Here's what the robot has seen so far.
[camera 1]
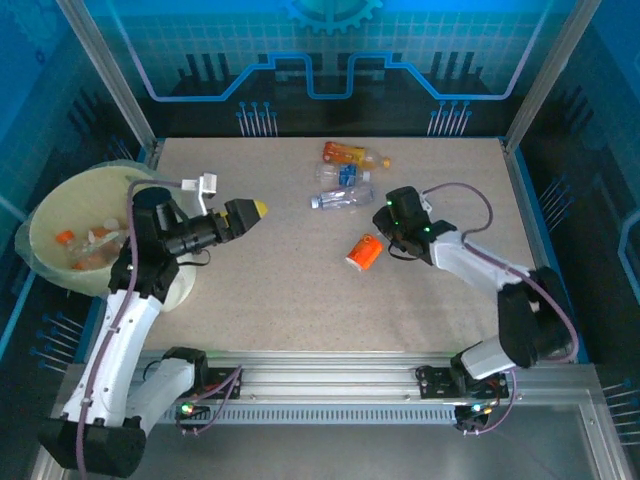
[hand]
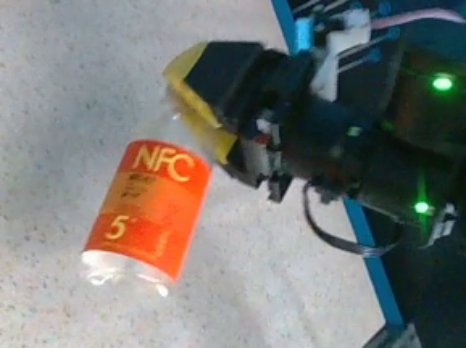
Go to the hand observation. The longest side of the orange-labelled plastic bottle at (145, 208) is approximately 0.10 m.
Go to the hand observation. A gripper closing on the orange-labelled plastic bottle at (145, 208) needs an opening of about 0.06 m.
